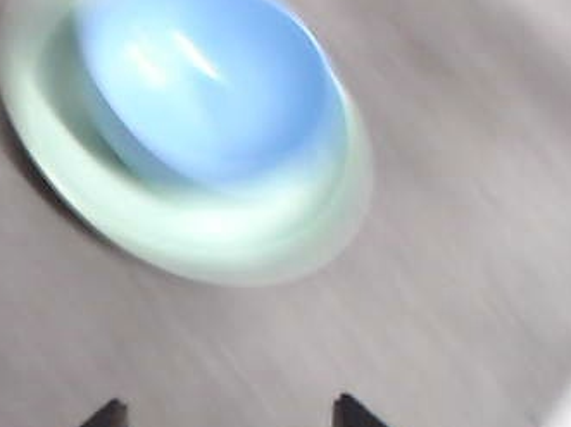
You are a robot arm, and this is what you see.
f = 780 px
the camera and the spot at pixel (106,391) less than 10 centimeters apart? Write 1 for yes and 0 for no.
0
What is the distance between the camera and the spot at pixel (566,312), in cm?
The camera is 51.6 centimeters from the spot at pixel (566,312).
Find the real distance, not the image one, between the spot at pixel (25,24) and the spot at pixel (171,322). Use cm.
I get 18.3 centimeters.
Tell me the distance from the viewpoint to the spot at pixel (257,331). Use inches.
Its depth is about 15.6 inches.
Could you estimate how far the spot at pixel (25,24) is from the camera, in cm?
42.0 centimeters.
